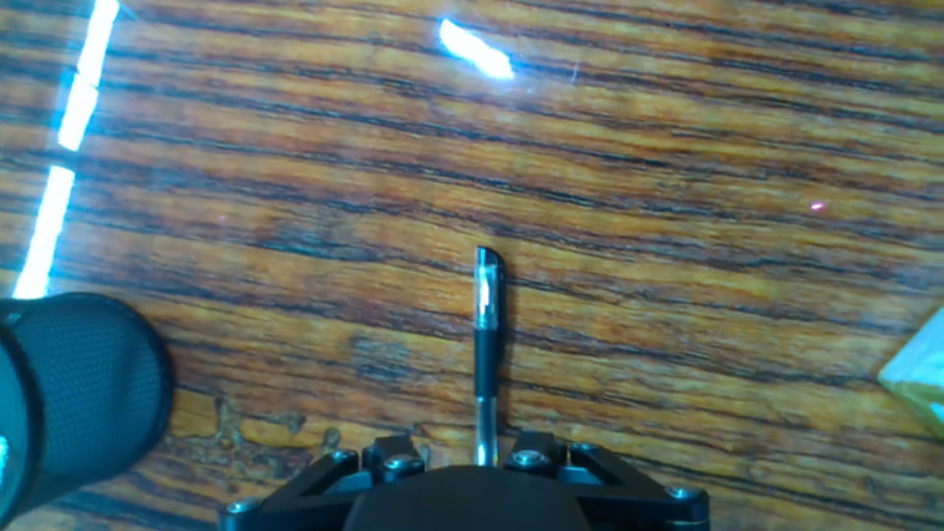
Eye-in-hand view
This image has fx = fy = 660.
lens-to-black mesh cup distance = 25.1 centimeters
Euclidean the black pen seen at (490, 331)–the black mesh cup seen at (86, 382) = 15.7 centimeters
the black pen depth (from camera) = 28.7 centimeters
